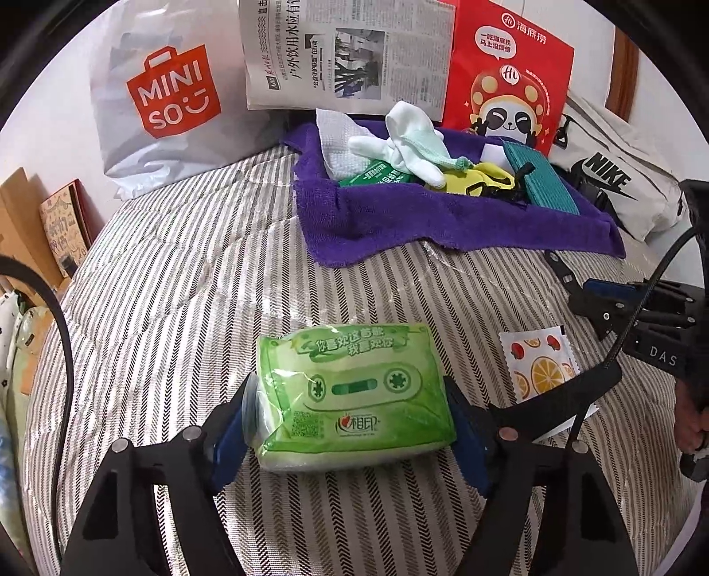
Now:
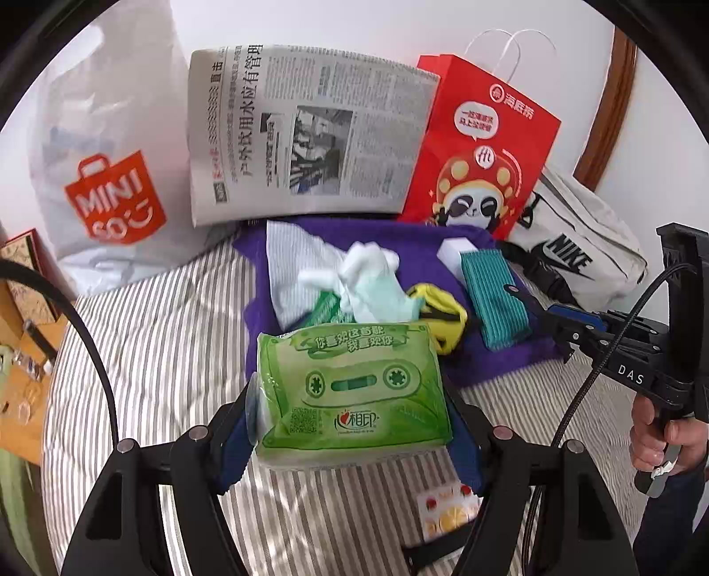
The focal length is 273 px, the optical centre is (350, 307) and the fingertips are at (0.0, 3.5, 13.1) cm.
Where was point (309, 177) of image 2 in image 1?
[352, 84]
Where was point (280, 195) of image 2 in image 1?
[326, 96]
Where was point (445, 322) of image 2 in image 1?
[496, 181]
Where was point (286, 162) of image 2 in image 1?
[330, 71]
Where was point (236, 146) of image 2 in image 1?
[284, 56]
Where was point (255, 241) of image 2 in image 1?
[304, 130]
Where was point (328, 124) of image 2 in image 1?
[364, 41]
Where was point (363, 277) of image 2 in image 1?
[411, 127]
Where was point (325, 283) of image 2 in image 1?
[374, 149]
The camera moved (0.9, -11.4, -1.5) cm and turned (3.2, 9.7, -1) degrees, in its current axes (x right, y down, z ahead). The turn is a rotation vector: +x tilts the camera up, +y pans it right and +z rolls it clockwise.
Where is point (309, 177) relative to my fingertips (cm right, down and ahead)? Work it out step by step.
Match in image 1: (352, 84)
Lens distortion: too large to triangulate
Depth by eye ≈ 27.7 cm
Right of the camera ≈ -4.5 cm
Down from the camera ≈ -14.5 cm
From the fingertips = (right, down, depth) - fingertips = (-4.5, -14.5, 27.7) - (0.0, 3.5, 13.1) = (-4.5, -18.0, 14.6) cm
Between the fingers? no
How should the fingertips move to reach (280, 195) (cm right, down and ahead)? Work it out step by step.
Match in image 1: (326, 96)
Lens distortion: too large to triangulate
Depth by eye ≈ 27.1 cm
Right of the camera ≈ -7.6 cm
Down from the camera ≈ -12.2 cm
From the fingertips = (right, down, depth) - fingertips = (-7.6, -12.2, 27.1) - (0.0, 3.5, 13.1) = (-7.6, -15.7, 14.0) cm
Between the fingers? no
